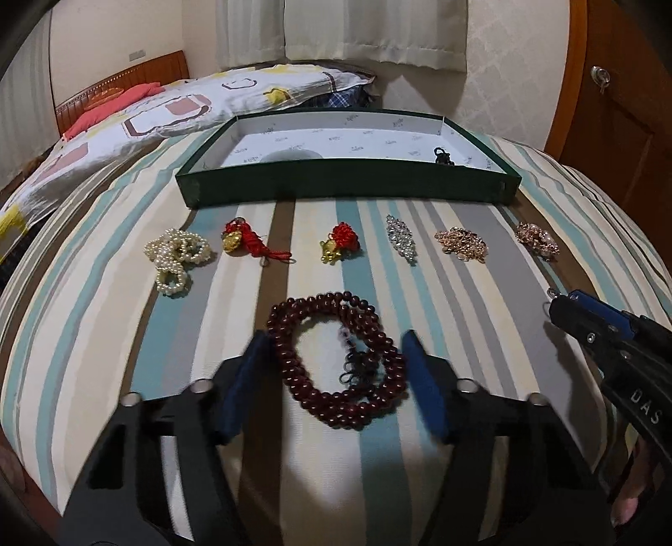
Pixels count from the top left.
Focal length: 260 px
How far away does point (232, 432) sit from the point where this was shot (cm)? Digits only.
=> 6.0
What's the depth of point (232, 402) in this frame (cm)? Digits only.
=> 6.8
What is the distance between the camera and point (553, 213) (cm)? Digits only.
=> 22.0
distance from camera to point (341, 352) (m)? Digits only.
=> 0.122
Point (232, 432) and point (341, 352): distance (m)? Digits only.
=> 0.071
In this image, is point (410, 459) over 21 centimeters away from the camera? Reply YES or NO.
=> NO.
